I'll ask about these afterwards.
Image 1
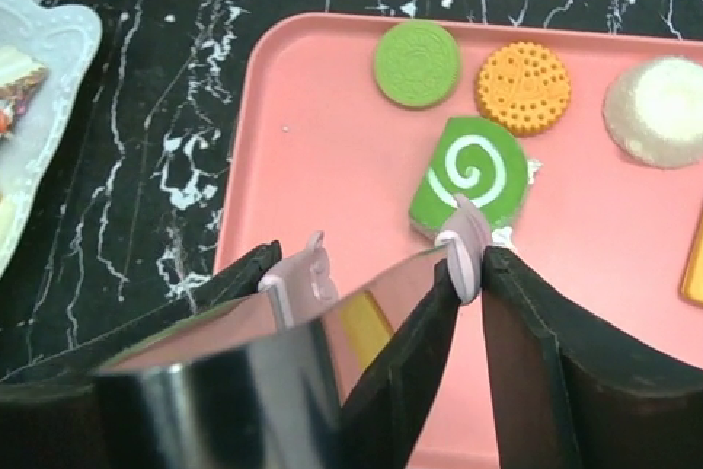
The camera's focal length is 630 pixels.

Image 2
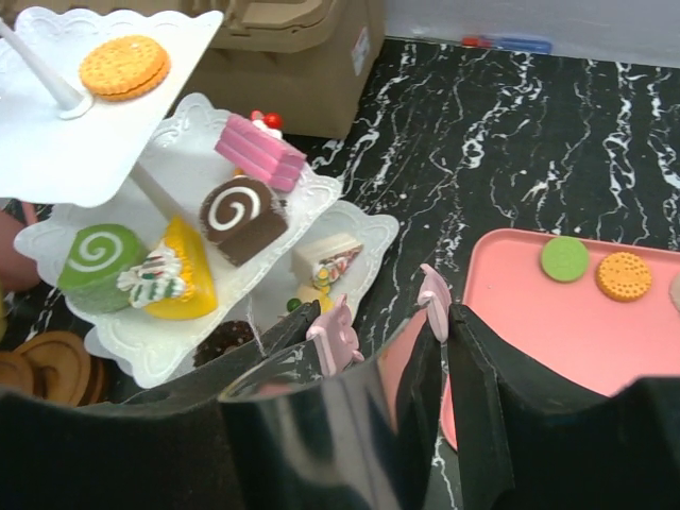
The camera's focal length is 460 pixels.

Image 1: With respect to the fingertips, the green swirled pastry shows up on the right side of the frame.
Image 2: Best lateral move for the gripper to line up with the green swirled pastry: left.
